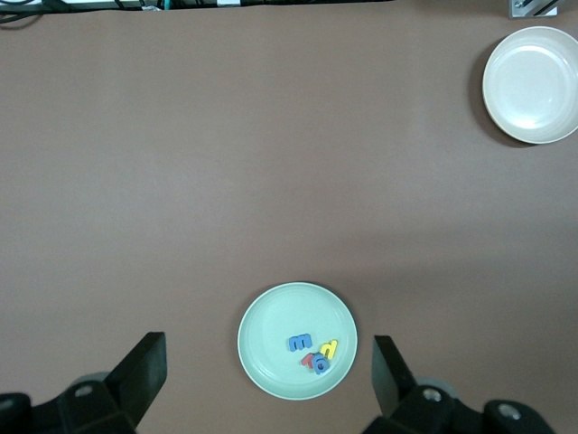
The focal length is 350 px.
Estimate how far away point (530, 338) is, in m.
0.631
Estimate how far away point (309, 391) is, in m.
0.594
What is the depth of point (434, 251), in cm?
61.8
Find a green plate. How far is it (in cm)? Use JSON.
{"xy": [298, 307], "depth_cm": 60.4}
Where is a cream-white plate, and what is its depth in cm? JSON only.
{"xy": [530, 74], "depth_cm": 61.3}
